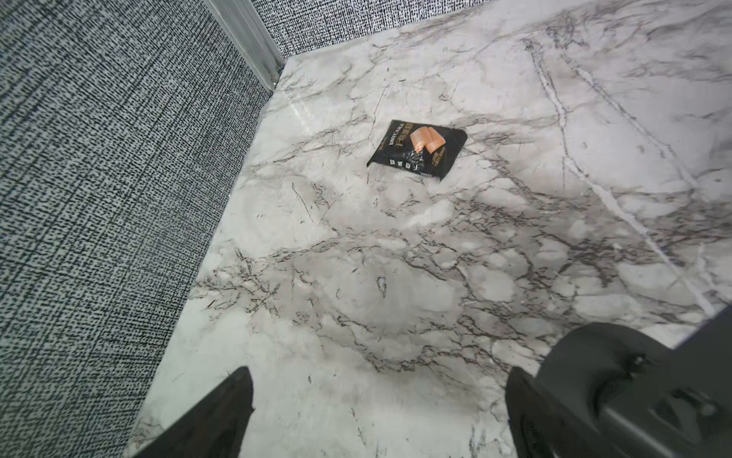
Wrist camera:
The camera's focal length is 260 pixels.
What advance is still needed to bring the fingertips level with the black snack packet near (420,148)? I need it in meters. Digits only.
0.17
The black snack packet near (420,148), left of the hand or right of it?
right
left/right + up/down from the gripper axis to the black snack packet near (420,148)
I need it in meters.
0.04 to the right, then 0.05 up
